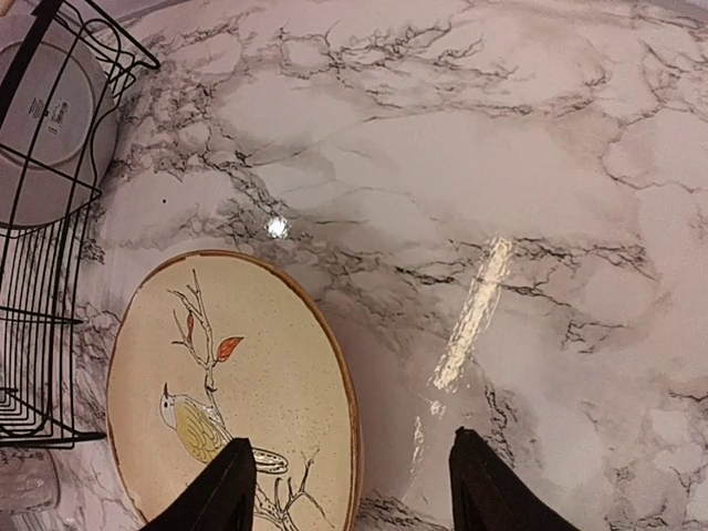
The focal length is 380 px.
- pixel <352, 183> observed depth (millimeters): 213
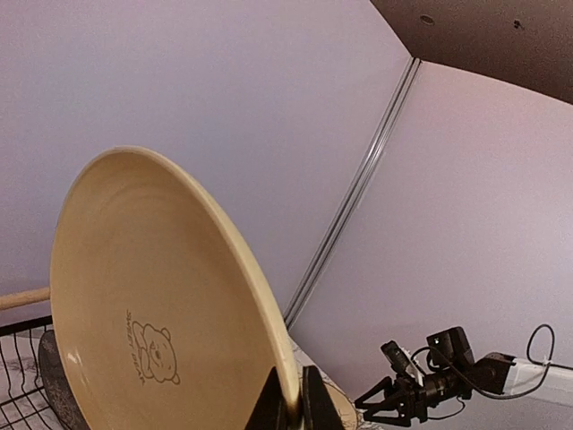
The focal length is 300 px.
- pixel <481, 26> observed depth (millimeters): 1074
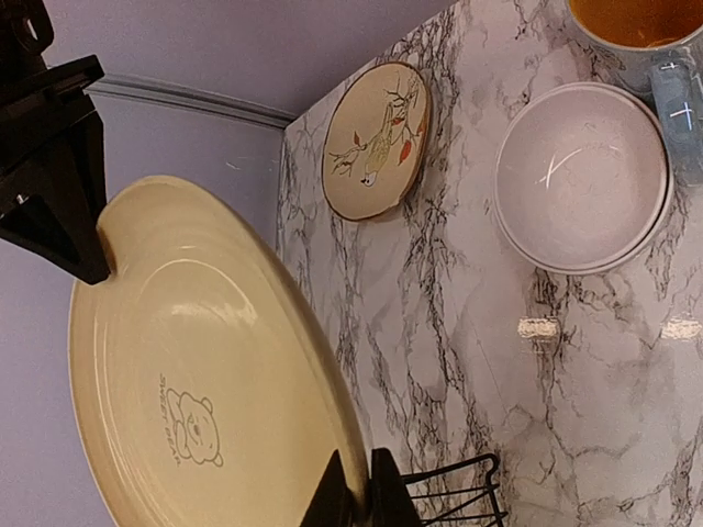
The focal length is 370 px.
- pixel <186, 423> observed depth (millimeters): 137
